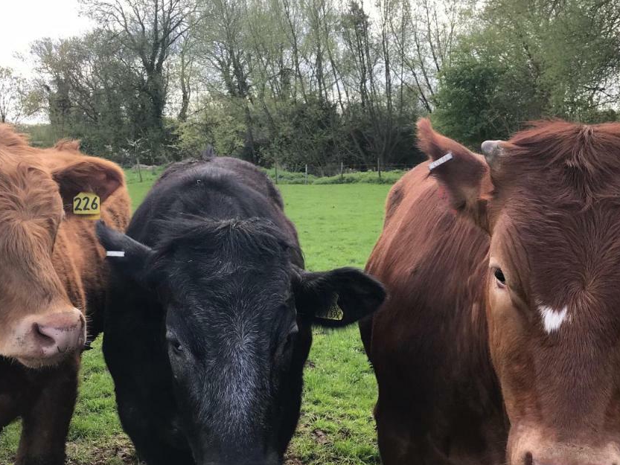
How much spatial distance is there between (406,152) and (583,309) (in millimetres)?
40063

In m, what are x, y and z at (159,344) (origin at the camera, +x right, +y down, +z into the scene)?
(-0.80, 0.60, 2.99)

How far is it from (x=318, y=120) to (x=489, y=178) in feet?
132

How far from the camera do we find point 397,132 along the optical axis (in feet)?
135

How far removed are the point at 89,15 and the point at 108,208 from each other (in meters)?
40.1

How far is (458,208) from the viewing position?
2400 mm

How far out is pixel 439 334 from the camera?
8.84ft

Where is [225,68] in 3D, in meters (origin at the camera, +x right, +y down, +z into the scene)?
(-6.18, -12.02, 42.76)

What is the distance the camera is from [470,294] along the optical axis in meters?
2.54

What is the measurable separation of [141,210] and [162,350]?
115 cm

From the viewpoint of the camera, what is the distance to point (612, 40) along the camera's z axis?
17.6 metres

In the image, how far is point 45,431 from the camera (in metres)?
3.30

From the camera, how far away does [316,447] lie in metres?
4.80

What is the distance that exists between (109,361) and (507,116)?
31.1m

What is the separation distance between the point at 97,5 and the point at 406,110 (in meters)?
22.6

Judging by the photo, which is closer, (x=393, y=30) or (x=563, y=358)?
(x=563, y=358)

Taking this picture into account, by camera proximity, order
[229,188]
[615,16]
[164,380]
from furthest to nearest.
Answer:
[615,16]
[229,188]
[164,380]

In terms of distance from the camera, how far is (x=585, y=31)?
17592mm

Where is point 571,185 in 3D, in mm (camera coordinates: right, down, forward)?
(873, -155, 1887)

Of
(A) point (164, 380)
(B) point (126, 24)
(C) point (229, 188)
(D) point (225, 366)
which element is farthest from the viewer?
(B) point (126, 24)

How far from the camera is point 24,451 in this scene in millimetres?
3309

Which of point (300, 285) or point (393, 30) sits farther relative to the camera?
point (393, 30)
